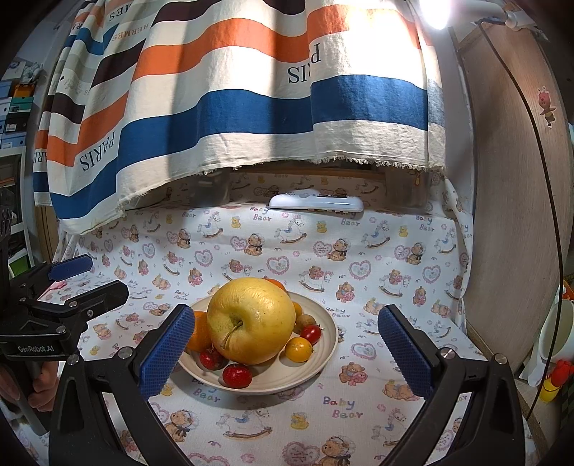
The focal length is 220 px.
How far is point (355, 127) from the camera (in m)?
0.23
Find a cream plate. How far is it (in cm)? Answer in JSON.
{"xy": [287, 376], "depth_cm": 19.3}
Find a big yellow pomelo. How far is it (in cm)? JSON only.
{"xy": [251, 319], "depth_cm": 18.3}
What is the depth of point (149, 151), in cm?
25.8
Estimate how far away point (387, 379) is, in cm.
18.6
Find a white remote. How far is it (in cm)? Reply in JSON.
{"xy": [316, 203], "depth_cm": 31.3}
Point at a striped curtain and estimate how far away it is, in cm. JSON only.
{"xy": [251, 108], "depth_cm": 27.0}
